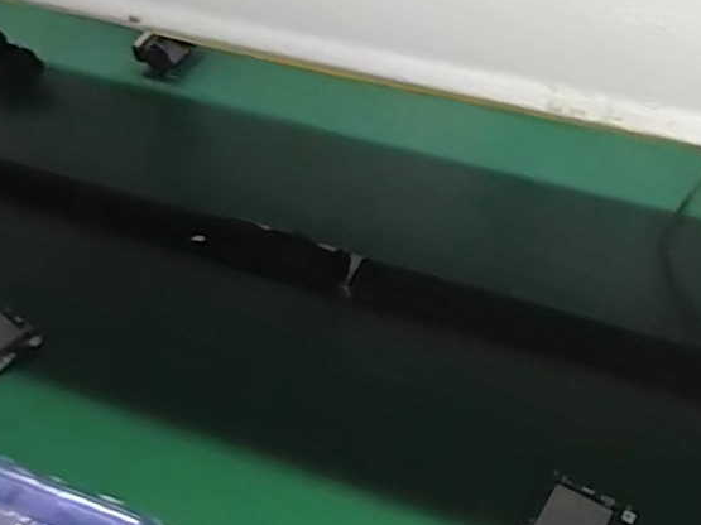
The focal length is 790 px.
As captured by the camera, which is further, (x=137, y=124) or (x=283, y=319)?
(x=137, y=124)

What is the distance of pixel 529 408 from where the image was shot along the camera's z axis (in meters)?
0.640

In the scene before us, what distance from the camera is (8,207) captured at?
0.963m

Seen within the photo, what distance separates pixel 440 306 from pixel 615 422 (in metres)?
0.178

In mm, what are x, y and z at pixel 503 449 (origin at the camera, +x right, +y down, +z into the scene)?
(129, 158, 639)

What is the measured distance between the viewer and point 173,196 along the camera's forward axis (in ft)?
3.683

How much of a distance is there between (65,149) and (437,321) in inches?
21.16

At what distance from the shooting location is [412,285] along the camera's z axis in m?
0.665

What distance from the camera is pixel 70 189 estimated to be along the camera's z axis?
996 millimetres

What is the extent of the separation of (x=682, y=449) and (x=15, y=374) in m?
0.542

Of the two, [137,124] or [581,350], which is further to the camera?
[137,124]

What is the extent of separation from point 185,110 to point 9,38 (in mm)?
206

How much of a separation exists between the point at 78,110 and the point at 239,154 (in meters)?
0.252

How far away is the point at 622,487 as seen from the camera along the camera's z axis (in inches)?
24.69

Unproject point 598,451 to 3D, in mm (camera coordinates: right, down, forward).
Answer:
(210, 160, 635)

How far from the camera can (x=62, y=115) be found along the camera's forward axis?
0.947 meters

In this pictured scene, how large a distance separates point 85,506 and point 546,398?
360 millimetres

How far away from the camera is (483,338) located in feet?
2.092

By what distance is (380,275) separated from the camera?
2.195 feet

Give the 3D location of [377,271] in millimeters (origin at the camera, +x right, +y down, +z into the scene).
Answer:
(25, 10, 670)
